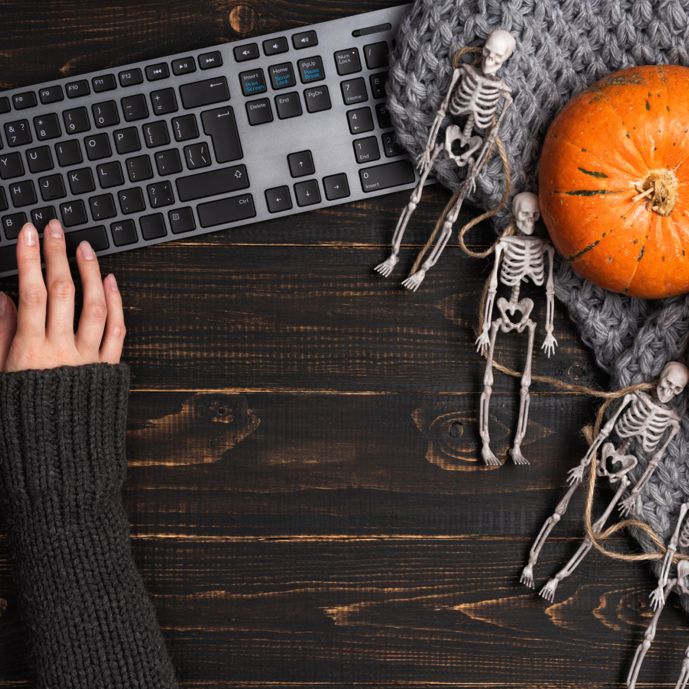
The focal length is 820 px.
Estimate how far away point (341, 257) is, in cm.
59.5
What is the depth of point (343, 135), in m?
0.56
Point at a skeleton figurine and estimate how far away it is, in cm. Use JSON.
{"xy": [512, 276], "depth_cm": 57.9}
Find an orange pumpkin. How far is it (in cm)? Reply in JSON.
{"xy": [653, 181], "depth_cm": 50.1}
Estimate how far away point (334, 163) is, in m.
0.57
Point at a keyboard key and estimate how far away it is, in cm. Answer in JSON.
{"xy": [212, 183], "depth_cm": 56.3}
